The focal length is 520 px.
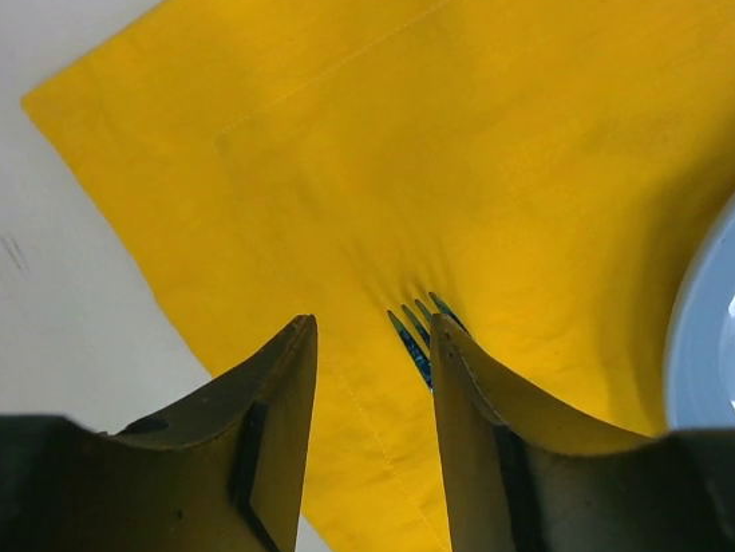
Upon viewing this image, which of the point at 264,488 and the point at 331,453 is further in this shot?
the point at 331,453

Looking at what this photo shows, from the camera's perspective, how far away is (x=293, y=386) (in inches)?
4.37

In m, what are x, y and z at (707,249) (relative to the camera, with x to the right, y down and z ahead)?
(0.105, -0.008, 0.159)

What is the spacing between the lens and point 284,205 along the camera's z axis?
180mm

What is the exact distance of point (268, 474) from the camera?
0.088 m

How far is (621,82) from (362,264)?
0.338 feet

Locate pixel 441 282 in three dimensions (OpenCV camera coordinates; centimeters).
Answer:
(2.6, 0.2, 18.7)

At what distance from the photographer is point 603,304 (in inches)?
7.36

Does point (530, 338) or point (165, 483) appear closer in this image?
point (165, 483)

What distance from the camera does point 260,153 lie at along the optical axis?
174mm

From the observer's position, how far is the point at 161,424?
7.5cm

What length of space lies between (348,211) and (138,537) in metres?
0.139

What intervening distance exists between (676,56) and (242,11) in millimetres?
136

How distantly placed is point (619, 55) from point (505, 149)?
4.4 centimetres

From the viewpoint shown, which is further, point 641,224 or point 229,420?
point 641,224

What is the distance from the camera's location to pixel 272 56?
6.46 inches

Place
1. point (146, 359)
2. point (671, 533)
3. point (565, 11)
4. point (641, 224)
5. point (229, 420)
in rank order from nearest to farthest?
point (671, 533) → point (229, 420) → point (565, 11) → point (641, 224) → point (146, 359)

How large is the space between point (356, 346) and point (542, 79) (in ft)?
0.367

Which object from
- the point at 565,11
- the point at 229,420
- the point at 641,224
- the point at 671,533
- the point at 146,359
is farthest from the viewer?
the point at 146,359

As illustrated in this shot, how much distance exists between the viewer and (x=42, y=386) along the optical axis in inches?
8.27

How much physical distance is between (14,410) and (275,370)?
0.174 metres

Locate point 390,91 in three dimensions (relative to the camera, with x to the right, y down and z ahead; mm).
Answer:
(7, -59, 166)

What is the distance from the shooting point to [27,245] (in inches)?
7.47
